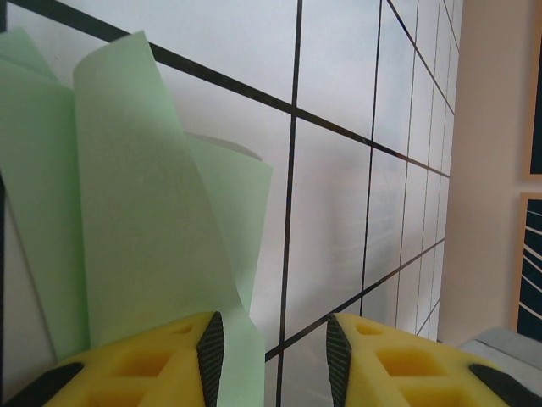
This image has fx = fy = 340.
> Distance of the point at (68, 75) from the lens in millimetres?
67
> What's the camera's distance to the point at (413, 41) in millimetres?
293
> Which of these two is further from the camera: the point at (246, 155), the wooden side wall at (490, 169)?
wooden side wall at (490, 169)
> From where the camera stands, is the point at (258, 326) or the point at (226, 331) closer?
point at (226, 331)
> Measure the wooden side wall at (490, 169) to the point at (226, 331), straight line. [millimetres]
611
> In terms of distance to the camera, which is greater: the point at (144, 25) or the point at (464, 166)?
point at (464, 166)
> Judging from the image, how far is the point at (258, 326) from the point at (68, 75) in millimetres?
102
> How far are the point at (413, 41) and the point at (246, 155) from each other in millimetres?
257
